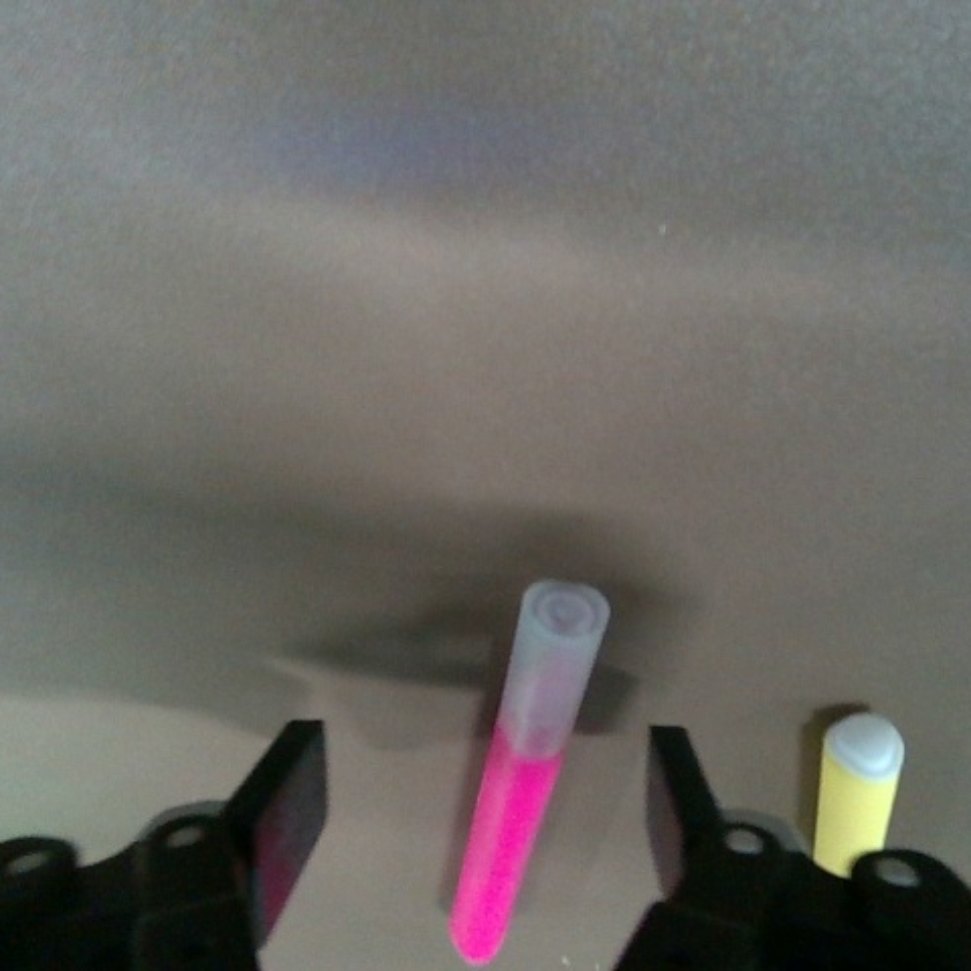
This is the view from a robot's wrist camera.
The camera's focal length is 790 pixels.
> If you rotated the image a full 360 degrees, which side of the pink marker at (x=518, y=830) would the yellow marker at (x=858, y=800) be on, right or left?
Right
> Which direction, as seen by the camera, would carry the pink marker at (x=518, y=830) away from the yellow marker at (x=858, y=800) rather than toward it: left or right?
Left
